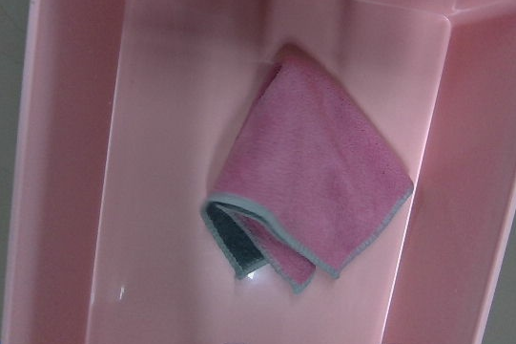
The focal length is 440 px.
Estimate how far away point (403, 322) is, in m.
0.315
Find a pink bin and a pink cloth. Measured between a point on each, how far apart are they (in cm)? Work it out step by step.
Pink bin: at (166, 4), depth ~ 29.5 cm
Pink cloth: at (313, 182), depth ~ 29.3 cm
Gap across the image ~ 15.4 cm
Depth gap = 29.5 - 29.3 = 0.2 cm
Total distance = sqrt(gap across the image**2 + depth gap**2) = sqrt(15.4**2 + 0.2**2) = 15.4 cm
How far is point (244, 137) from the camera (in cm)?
27.5
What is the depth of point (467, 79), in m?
0.278
